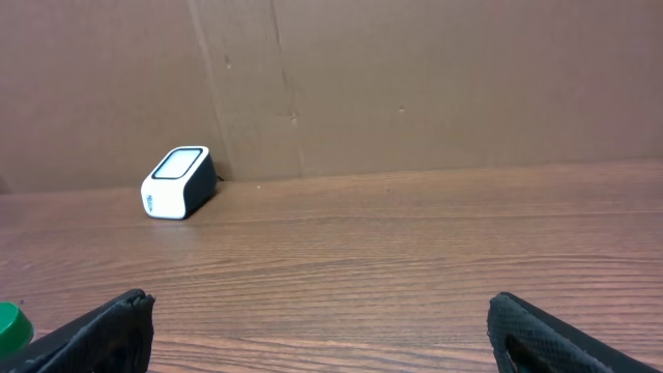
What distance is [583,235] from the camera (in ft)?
1.28

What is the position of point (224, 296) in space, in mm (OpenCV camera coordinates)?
(-117, 125, 376)

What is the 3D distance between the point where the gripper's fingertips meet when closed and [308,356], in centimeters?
23.0

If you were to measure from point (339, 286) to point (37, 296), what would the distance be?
15.15 inches

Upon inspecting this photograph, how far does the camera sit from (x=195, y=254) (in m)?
0.46

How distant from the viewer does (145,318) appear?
91mm

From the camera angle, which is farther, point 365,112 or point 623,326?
point 365,112

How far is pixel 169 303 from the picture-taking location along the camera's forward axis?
37.9cm

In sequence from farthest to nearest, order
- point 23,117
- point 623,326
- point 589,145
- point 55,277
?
point 23,117, point 589,145, point 55,277, point 623,326

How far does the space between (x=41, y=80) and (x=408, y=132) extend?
73.6 centimetres

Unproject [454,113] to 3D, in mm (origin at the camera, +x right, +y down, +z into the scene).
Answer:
(212, -121, 564)

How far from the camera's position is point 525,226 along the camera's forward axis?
421 millimetres

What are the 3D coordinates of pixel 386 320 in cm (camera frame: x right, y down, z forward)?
(5.5, 12.8, 31.8)

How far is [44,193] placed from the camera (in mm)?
778

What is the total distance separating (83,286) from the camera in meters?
0.43

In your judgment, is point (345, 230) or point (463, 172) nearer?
point (345, 230)

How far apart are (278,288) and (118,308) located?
0.31m

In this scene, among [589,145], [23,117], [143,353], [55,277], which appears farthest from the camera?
[23,117]

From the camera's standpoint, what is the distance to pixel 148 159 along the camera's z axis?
27.91 inches

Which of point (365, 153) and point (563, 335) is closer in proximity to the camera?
point (563, 335)

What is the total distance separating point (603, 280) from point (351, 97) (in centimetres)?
42.1

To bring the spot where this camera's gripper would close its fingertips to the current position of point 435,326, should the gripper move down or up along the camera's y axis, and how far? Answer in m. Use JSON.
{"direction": "down", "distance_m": 0.094}

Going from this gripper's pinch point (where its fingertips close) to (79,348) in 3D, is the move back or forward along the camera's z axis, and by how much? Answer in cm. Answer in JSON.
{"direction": "back", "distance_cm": 2.8}

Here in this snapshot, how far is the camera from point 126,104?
66.3 cm

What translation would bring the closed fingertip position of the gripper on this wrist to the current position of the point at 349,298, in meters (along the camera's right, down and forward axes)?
(0.022, 0.083, 0.254)

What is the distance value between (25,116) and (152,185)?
0.43m

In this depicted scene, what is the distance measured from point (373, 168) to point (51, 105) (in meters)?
0.68
